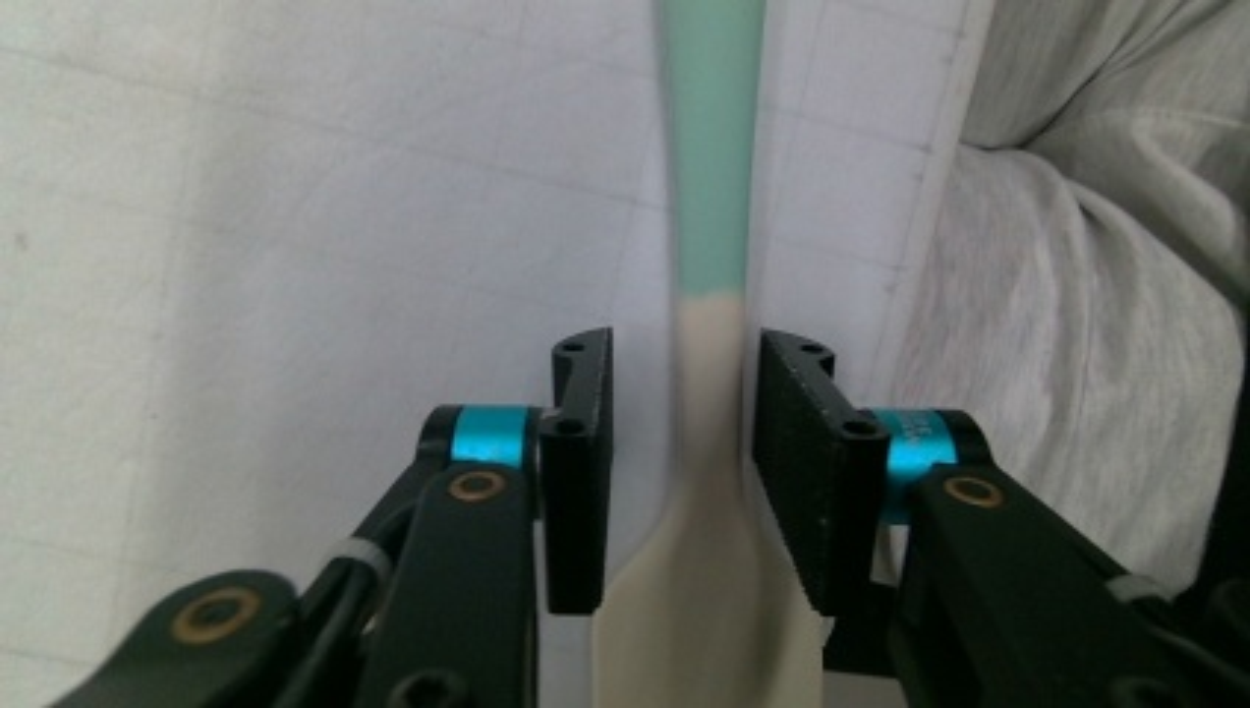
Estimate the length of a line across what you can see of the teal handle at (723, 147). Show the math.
True size: about 1.4 cm
Opposite edges: (670, 147), (753, 147)
Size in pixels = 753 - 670 = 83 px
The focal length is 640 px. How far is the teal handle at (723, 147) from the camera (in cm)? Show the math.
Depth = focal length * true size / size in pixels = 640 * 1.4 / 83 = 10.8 cm
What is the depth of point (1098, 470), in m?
0.16
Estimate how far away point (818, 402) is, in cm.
7.5
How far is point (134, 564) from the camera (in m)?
0.11
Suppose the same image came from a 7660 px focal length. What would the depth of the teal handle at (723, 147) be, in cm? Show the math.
Depth = focal length * true size / size in pixels = 7660 * 1.4 / 83 = 129.2 cm
